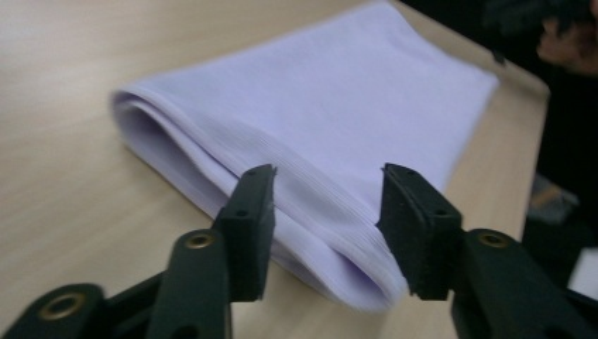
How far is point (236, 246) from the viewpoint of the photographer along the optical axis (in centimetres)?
7.2

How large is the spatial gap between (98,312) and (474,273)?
0.234ft

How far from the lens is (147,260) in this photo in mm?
149

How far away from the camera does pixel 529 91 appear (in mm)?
453

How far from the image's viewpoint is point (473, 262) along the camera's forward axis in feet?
0.204

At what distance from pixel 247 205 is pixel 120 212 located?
0.118 meters

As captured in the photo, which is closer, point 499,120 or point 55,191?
point 55,191

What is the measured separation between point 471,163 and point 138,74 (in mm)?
299

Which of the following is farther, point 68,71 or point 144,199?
point 68,71

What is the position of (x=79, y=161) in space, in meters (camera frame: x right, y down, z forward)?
(-0.126, -0.005, 0.174)

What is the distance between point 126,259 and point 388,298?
124mm

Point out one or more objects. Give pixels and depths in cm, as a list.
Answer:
- cloth (318,133): 23.9 cm

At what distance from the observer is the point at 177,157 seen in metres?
0.182

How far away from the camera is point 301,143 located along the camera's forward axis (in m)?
0.225

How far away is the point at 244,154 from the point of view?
0.170 m

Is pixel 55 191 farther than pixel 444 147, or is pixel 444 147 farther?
pixel 444 147

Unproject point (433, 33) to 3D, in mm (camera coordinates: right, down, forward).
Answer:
(224, -228, 508)

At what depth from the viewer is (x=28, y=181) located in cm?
15.8
